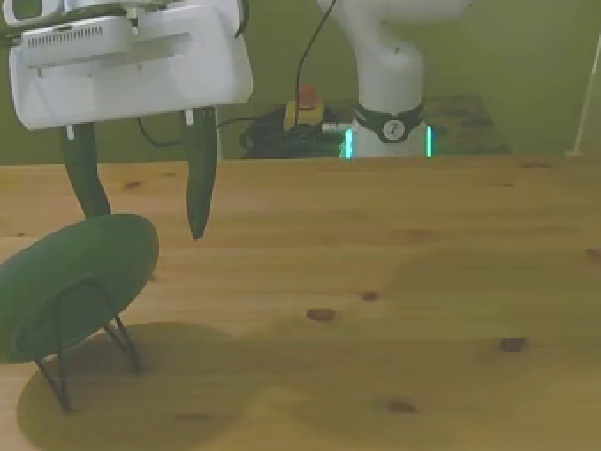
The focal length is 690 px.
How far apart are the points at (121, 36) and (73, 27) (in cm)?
4.1
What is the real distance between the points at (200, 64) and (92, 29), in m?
0.09
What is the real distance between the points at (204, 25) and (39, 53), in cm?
14.7
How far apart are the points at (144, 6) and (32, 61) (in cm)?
10.8
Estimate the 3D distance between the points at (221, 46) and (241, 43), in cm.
2.6
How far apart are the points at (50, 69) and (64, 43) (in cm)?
2.5
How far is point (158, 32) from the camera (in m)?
0.51
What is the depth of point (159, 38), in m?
0.51
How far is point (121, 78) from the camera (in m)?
0.52
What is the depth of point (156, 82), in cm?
51.0
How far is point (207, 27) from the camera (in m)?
0.49
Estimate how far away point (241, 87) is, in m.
0.50
